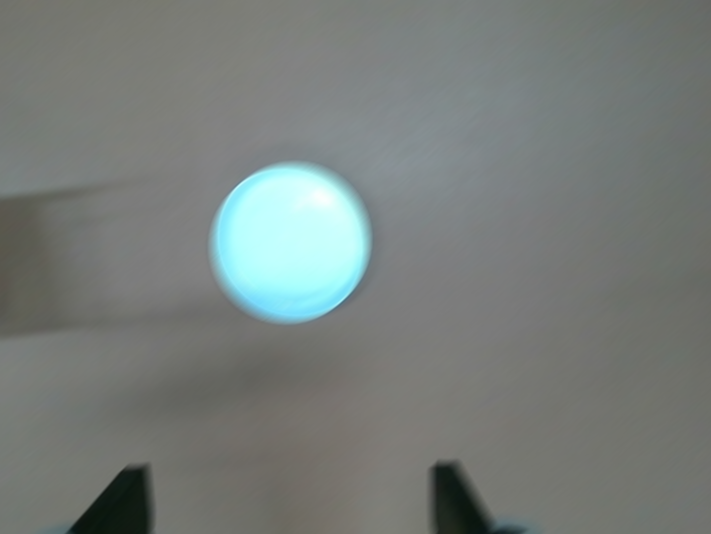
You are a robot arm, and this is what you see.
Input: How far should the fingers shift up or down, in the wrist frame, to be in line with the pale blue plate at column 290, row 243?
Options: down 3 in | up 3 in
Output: up 3 in
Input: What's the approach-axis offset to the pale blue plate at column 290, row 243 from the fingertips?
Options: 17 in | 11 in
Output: 17 in
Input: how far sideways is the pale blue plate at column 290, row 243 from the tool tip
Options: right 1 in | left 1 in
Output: left 1 in
